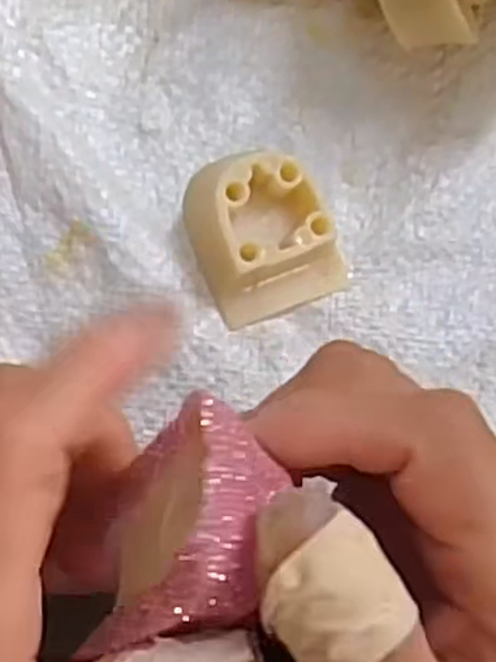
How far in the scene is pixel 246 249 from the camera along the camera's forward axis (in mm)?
236

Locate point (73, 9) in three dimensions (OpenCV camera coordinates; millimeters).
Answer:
(-49, -89, 252)

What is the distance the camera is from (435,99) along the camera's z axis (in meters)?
0.27

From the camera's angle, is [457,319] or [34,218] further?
[457,319]

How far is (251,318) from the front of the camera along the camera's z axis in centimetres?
24.7

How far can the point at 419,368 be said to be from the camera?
0.26 meters

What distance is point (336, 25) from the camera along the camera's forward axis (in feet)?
0.89

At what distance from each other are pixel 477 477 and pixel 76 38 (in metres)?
0.17

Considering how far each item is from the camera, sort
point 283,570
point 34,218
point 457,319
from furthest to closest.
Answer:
1. point 457,319
2. point 34,218
3. point 283,570

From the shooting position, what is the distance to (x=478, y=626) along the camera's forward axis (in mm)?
155

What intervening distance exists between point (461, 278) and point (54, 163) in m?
0.12

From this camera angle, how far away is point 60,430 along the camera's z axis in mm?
144

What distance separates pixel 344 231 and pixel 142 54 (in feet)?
0.25

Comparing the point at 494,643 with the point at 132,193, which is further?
the point at 132,193

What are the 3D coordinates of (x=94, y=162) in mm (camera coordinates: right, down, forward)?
(-42, -46, 243)

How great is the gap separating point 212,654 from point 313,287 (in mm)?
128

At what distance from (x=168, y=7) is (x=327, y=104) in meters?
0.05

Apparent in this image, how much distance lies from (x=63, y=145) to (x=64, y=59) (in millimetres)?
25

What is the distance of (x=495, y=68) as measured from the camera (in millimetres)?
280

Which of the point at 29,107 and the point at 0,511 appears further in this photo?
the point at 29,107

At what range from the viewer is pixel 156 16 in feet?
0.85

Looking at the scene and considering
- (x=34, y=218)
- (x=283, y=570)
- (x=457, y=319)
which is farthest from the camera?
(x=457, y=319)

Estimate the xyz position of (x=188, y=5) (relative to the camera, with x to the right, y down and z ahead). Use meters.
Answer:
(-0.018, -0.092, 0.261)
